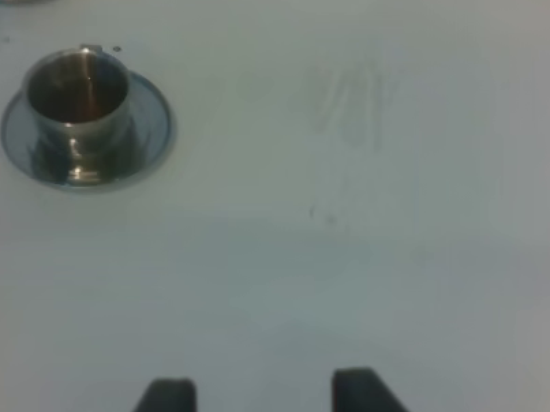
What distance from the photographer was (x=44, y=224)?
0.44m

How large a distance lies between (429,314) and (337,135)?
127 mm

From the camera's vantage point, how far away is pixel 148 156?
1.546 feet

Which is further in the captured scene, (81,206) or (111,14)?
(111,14)

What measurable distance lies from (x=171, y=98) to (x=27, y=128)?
0.287 feet

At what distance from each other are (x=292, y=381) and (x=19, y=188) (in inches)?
7.30

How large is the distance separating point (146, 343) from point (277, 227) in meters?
0.10

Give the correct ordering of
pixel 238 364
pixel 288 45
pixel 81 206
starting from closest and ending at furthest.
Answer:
pixel 238 364, pixel 81 206, pixel 288 45

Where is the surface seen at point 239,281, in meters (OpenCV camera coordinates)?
(-0.018, 0.039, 0.429)

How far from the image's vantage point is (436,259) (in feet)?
1.47

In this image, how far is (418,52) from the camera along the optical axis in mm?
548

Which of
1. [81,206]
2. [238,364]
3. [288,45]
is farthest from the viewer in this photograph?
[288,45]

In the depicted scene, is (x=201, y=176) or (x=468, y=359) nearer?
(x=468, y=359)

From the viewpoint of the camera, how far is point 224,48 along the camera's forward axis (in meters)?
0.54

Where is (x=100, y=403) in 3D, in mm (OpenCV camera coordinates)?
(-81, 91, 383)

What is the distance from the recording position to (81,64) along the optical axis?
1.508ft

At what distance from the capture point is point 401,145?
19.57 inches

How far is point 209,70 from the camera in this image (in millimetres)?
523

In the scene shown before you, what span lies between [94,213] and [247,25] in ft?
0.59

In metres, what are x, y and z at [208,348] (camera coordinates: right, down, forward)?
(-0.033, 0.070, 0.404)

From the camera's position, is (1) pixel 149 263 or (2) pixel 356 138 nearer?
(1) pixel 149 263

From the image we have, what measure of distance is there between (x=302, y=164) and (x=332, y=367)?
0.13 m

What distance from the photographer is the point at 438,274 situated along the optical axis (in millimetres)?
441
